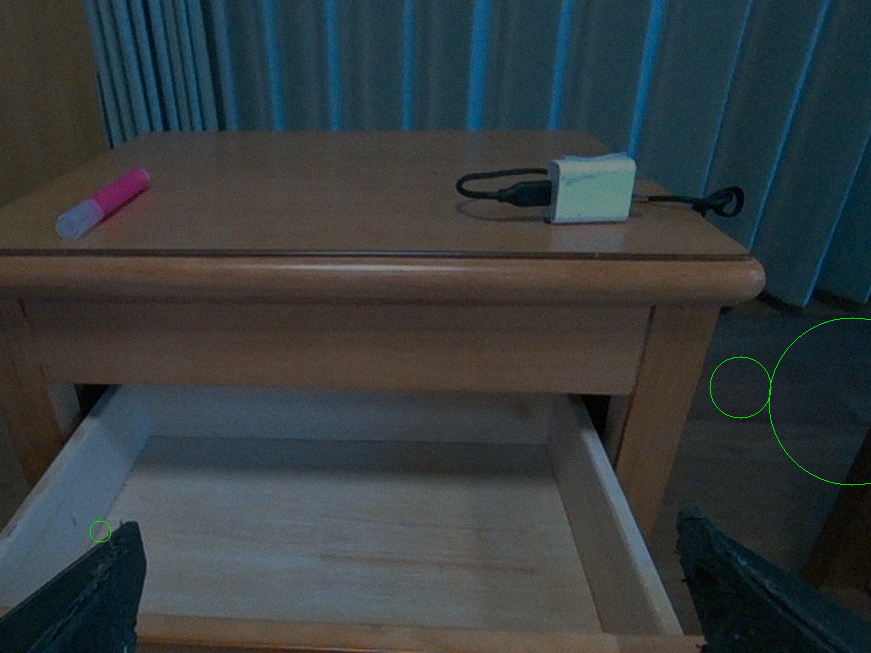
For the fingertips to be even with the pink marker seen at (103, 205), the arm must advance 352 mm.
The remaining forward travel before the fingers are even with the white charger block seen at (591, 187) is 319 mm.
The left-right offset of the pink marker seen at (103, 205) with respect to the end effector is 169 mm to the left.
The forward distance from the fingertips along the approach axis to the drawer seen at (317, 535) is 268 mm.
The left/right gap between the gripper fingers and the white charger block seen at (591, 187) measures 134 mm to the right.
